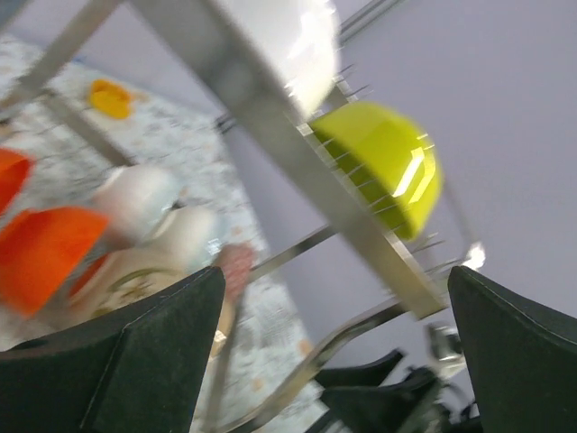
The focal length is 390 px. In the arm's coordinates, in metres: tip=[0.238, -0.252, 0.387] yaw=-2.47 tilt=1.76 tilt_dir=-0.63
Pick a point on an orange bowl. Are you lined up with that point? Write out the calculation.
Orange bowl: at (42, 244)
Going straight down, the gripper lands: left of the picture
Gap right in the picture ≈ -0.070 m (measured in the arm's xy plane; from this camera angle, the point appears right of the landing spot)
Gap up in the picture ≈ 0.142 m
Picture right, in the arm's axes = (cos(yaw), sin(yaw)) = (cos(-2.47), sin(-2.47)) = (-0.783, -0.622)
Picture up, in the arm's axes = (-sin(yaw), cos(yaw)) = (0.622, -0.783)
Move = gap right × picture right + gap up × picture up = -0.070 × (-0.783, -0.622) + 0.142 × (0.622, -0.783) = (0.143, -0.068) m
New position = tip + move = (0.238, -0.252) + (0.143, -0.068) = (0.381, -0.320) m
Length of the move = √(0.143² + (-0.068)²) = 0.158 m
Lined up (within 0.02 m)? 0.158 ≥ 0.02, so no
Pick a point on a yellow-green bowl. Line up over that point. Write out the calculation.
Yellow-green bowl: at (380, 146)
Going straight down, the gripper lands: left of the picture
Gap right in the picture ≈ 0.005 m
Gap up in the picture ≈ 0.102 m
Picture right, in the arm's axes = (cos(yaw), sin(yaw)) = (cos(-2.47), sin(-2.47)) = (-0.783, -0.622)
Picture up, in the arm's axes = (-sin(yaw), cos(yaw)) = (0.622, -0.783)
Move = gap right × picture right + gap up × picture up = 0.005 × (-0.783, -0.622) + 0.102 × (0.622, -0.783) = (0.060, -0.083) m
New position = tip + move = (0.238, -0.252) + (0.060, -0.083) = (0.298, -0.335) m
Length of the move = √(0.060² + (-0.083)²) = 0.102 m
Lined up already (within 0.02 m)? 0.102 ≥ 0.02, so no
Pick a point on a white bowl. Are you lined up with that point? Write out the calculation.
White bowl: at (138, 193)
Going straight down, the gripper lands: left of the picture
Gap right in the picture ≈ -0.046 m (measured in the arm's xy plane; from this camera angle, the point appears right of the landing spot)
Gap up in the picture ≈ 0.264 m
Picture right, in the arm's axes = (cos(yaw), sin(yaw)) = (cos(-2.47), sin(-2.47)) = (-0.783, -0.622)
Picture up, in the arm's axes = (-sin(yaw), cos(yaw)) = (0.622, -0.783)
Move = gap right × picture right + gap up × picture up = -0.046 × (-0.783, -0.622) + 0.264 × (0.622, -0.783) = (0.200, -0.178) m
New position = tip + move = (0.238, -0.252) + (0.200, -0.178) = (0.438, -0.430) m
Length of the move = √(0.200² + (-0.178)²) = 0.268 m
Lined up (within 0.02 m)? 0.268 ≥ 0.02, so no
